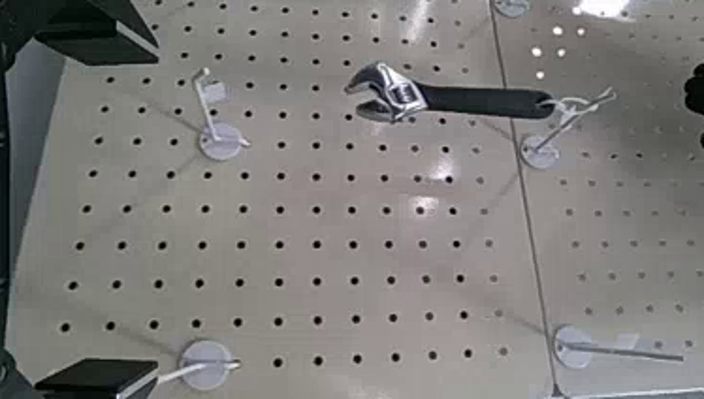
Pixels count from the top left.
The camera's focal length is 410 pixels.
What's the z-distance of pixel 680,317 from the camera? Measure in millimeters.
~340 millimetres

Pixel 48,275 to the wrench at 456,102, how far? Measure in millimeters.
~312 millimetres

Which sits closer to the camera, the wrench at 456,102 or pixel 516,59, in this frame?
the wrench at 456,102

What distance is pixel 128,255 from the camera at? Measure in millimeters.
~300 millimetres

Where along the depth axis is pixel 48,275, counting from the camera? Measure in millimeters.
~288 millimetres

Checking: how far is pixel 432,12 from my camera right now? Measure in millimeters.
~421 millimetres

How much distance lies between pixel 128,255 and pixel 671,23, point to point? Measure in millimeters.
~601 millimetres

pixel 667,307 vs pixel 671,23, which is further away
pixel 671,23

